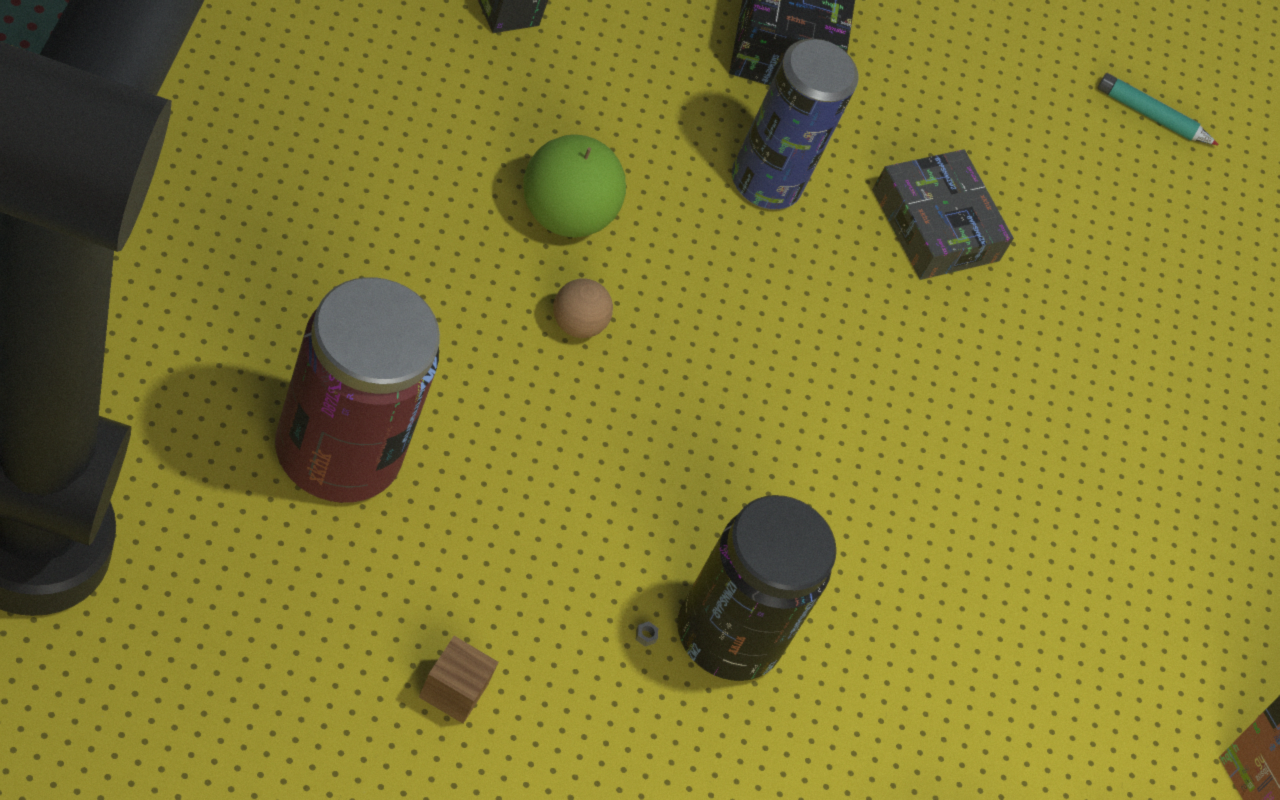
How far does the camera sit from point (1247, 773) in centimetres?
186.6

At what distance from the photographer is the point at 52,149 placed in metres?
1.26

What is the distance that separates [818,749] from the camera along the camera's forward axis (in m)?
1.82

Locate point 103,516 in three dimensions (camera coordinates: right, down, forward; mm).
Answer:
(-315, 68, 1699)

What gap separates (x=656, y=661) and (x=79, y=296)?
55.9 centimetres

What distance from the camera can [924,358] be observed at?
6.575ft

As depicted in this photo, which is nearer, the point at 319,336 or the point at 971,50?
the point at 319,336

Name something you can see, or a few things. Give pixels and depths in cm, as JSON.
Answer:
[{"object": "ball", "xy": [583, 308], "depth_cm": 190.8}, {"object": "can", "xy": [794, 123], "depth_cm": 195.5}]

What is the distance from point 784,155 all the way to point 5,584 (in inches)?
24.24

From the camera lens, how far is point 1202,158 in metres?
2.17

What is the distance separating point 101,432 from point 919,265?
64.3 cm

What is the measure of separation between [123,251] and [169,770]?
0.37 m

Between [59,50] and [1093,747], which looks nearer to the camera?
[59,50]

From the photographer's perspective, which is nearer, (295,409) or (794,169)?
(295,409)

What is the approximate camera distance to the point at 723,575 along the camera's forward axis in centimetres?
175.0

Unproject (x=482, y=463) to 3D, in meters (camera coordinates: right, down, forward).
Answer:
(-0.102, 0.041, 1.868)

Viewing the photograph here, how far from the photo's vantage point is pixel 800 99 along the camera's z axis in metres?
1.94

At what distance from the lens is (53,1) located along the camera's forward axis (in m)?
2.75
